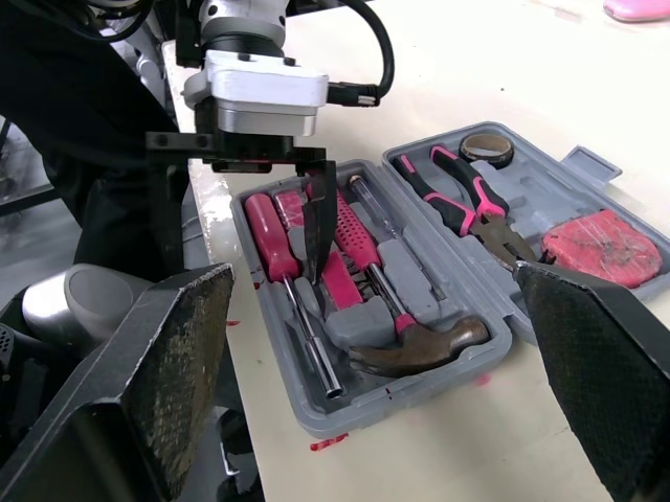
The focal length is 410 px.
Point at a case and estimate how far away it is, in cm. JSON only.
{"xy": [356, 413], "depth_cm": 19.4}
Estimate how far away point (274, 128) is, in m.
0.174
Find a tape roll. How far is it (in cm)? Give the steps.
Location: (488, 150)
Endpoints: (462, 142), (512, 154)
Size in the image = sqrt((512 - 462)**2 + (154 - 142)**2) = 51 px
Real size ~ 4.3 cm
Distance from the camera = focal length * real size / size in the image = 410 * 4.3 / 51 = 34.6 cm
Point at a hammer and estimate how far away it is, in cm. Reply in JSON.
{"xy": [420, 345], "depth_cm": 21.5}
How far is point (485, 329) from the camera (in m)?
0.219
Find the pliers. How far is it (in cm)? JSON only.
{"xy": [496, 235], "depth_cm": 26.9}
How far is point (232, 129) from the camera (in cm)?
16.9
